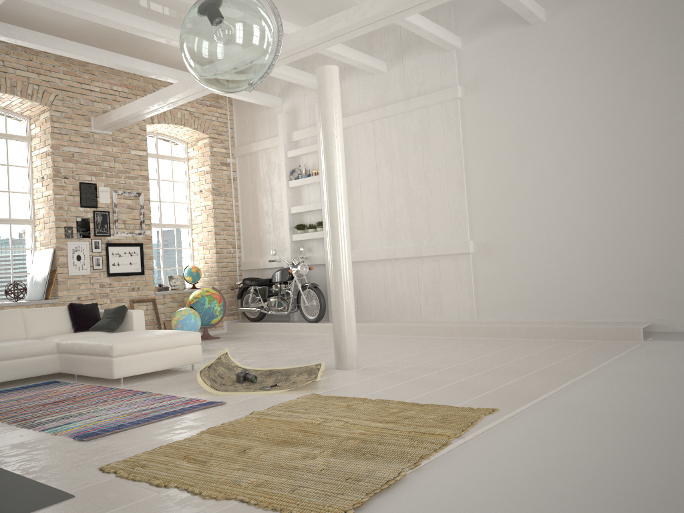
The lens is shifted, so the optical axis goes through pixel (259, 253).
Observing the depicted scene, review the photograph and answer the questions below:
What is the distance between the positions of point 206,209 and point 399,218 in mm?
3790

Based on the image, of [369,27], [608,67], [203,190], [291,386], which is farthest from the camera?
[203,190]

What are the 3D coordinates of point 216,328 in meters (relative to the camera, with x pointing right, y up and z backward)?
(-0.80, -1.39, -11.05)

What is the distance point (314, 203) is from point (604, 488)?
8.12 meters

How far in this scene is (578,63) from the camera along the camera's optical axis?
24.7 feet

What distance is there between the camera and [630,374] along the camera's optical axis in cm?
499

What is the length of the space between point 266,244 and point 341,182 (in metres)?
5.26

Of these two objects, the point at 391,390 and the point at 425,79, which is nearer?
the point at 391,390

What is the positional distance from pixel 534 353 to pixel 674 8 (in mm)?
4315

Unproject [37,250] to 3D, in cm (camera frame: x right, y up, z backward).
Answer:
(-347, 4, -928)

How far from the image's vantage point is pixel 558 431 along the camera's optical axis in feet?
11.3

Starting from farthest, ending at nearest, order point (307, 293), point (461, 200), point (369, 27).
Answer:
point (307, 293) → point (461, 200) → point (369, 27)

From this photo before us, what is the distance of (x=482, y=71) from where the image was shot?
8380 mm

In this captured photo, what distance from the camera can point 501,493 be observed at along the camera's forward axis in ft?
8.41

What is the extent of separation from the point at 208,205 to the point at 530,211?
5.70 m

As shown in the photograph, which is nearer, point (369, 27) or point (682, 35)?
point (369, 27)

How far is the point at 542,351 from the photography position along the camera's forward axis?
6.45 m

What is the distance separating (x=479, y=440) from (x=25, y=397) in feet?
13.3

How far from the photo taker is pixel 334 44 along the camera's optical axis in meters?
6.56

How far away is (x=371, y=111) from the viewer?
376 inches

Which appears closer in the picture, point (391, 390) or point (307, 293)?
point (391, 390)

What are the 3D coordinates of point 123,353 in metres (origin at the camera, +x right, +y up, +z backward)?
(-1.34, -0.99, -5.88)

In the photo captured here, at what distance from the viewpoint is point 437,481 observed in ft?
9.07
